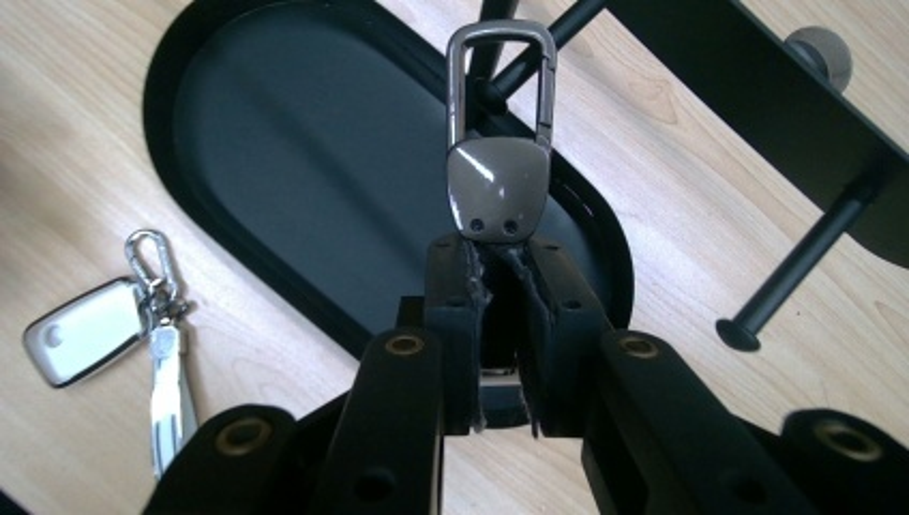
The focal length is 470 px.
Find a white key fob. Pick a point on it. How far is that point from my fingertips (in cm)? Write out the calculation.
Where the fingertips would meet: pixel (490, 284), depth ≈ 11.2 cm
White key fob: pixel (73, 340), depth ≈ 25.3 cm
Ahead = object depth - fingertip depth = 25.3 - 11.2 = 14.1 cm
Right of the fingertips ≈ -21.6 cm
Down from the fingertips ≈ 3.9 cm
Straight-line distance = √(ahead² + right² + down²) = √(14.1² + (-21.6)² + 3.9²) = 26.1 cm
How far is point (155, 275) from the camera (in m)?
0.27
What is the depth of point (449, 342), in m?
0.08
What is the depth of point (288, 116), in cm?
27.2
